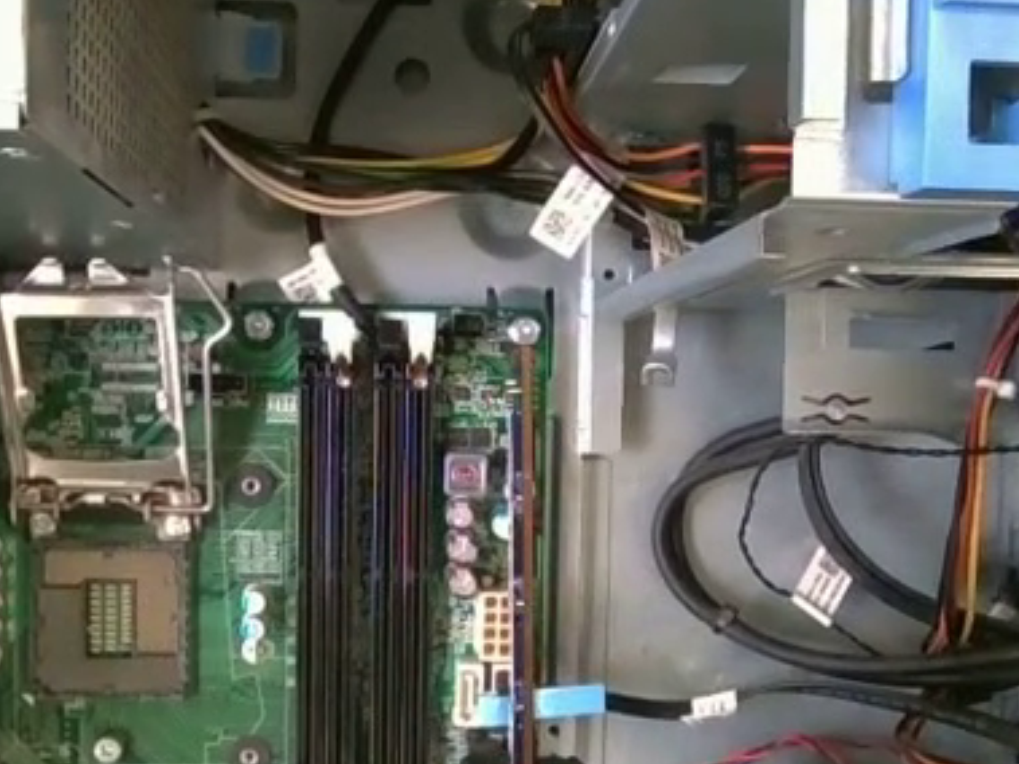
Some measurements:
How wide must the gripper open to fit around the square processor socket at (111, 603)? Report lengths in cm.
4.0 centimeters
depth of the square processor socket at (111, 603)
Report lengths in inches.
11.3 inches
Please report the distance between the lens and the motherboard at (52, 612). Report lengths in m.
0.285 meters
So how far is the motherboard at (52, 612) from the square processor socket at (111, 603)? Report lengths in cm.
1.6 centimeters
